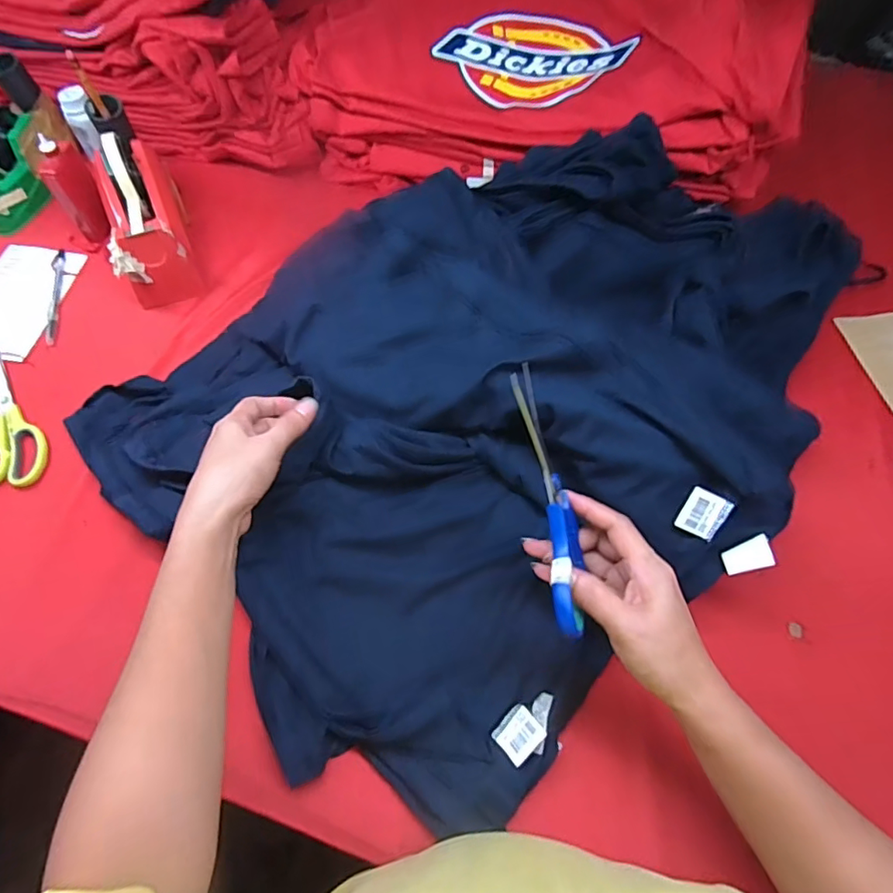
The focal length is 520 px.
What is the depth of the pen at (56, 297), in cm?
62.2
